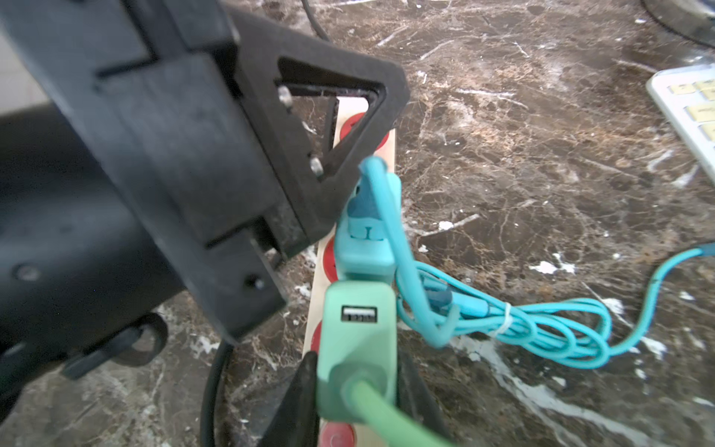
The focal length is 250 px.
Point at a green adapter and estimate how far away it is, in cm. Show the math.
Pixel: (358, 332)
Edge pixels: (318, 352), (396, 352)
Size in the image = 396 − 318 = 78 px
True size ≈ 2.5 cm
Distance from the camera = focal length × true size / size in the image = 250 × 2.5 / 78 = 8.0 cm
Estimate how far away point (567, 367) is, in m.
0.133
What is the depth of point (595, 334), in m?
0.129
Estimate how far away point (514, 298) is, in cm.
15.1
